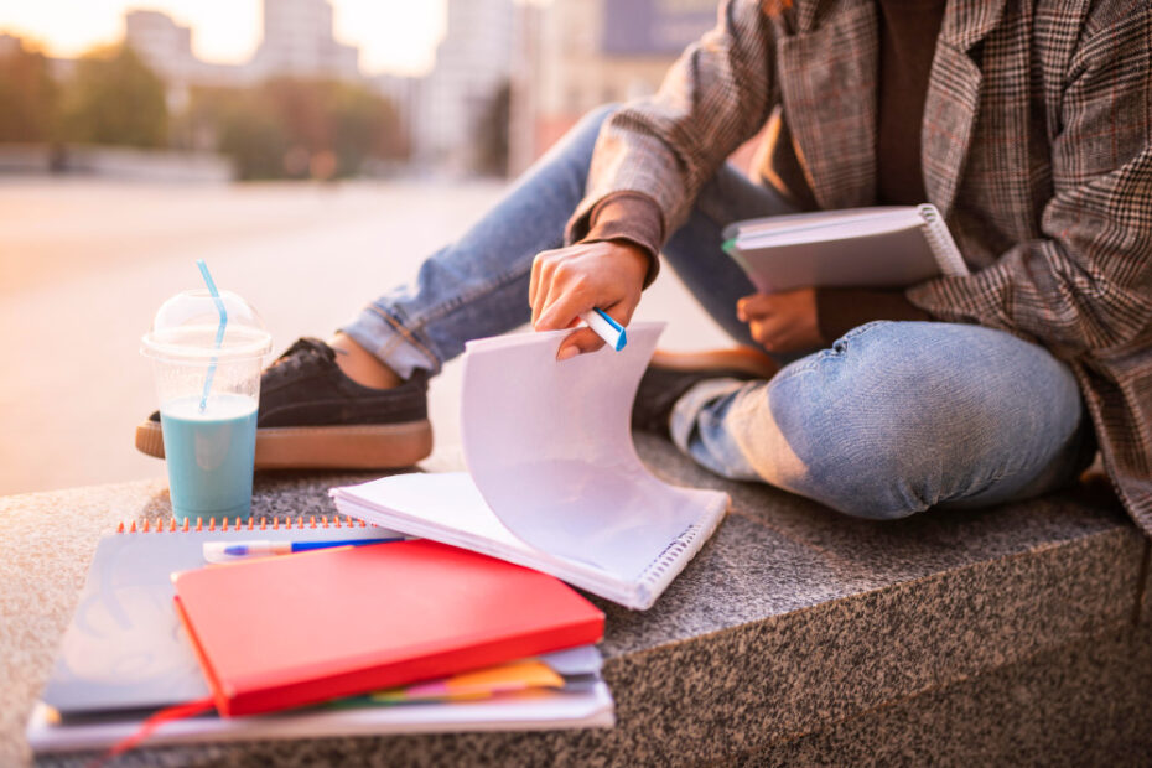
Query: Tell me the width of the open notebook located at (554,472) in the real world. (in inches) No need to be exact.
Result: Maybe 6 inches.
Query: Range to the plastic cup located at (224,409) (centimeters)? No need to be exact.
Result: Around 75 centimeters.
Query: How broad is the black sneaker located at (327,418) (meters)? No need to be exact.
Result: Somewhere near 0.08 meters.
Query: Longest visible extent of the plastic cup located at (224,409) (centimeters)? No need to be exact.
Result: Somewhere around 14 centimeters.
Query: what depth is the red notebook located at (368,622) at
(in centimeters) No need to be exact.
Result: It's roughly 60 centimeters from the lens.
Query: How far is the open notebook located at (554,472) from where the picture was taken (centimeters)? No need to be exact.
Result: About 71 centimeters.
